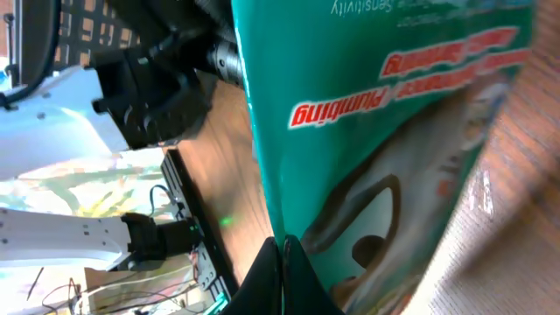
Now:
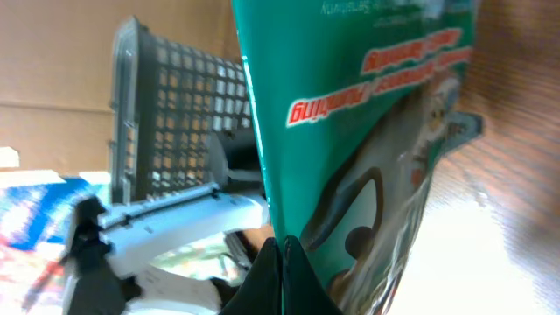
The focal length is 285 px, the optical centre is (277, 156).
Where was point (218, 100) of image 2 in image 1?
out of view
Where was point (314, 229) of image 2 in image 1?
on the gripper
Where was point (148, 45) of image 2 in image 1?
out of view
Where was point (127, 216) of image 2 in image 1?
moved
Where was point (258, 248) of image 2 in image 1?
[197, 185]
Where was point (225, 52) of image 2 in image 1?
out of view
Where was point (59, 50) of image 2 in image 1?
out of view
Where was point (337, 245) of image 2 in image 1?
moved
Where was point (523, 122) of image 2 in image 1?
out of view
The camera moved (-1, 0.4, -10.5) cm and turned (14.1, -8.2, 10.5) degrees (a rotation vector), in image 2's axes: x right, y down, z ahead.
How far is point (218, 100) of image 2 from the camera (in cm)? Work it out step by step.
Same point in image 1: out of view, so can't triangulate
Depth ≈ 55.4 cm
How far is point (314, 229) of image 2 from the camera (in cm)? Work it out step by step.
Same point in image 1: it moves with the camera, so can't triangulate
Depth ≈ 10.9 cm
